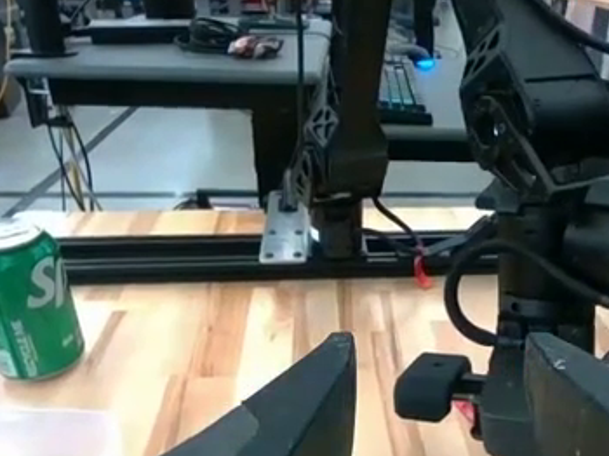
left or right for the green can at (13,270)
left
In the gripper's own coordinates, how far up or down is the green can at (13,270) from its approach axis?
9.1 cm down
